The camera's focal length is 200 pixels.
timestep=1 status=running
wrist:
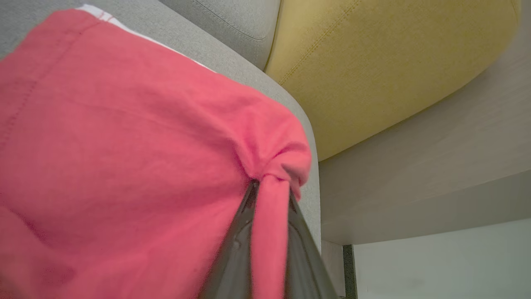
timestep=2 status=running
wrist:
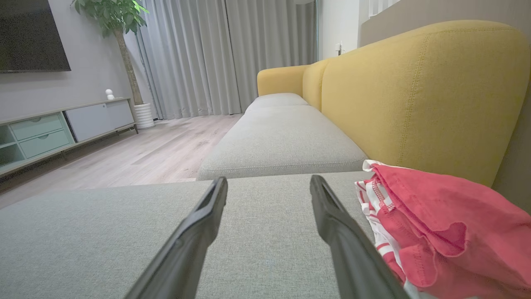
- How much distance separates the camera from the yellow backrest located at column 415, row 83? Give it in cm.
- That's 47.6 centimeters.
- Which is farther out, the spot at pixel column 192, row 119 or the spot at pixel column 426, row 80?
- The spot at pixel column 192, row 119.
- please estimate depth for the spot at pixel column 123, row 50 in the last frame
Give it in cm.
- Its depth is about 280.5 centimeters.
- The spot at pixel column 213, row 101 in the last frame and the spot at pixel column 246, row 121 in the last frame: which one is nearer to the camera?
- The spot at pixel column 246, row 121 in the last frame, I think.
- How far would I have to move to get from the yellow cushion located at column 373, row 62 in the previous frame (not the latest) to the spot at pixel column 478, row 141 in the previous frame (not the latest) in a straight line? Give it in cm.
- Just about 24.3 centimeters.
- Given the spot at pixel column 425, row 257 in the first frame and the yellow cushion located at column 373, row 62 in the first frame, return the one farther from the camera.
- Looks like the spot at pixel column 425, row 257 in the first frame.
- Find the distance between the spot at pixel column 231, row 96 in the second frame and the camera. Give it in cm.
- The camera is 358.0 centimeters from the spot at pixel column 231, row 96 in the second frame.
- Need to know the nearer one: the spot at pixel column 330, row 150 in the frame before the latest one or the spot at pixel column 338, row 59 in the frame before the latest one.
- The spot at pixel column 338, row 59 in the frame before the latest one, by the look of it.
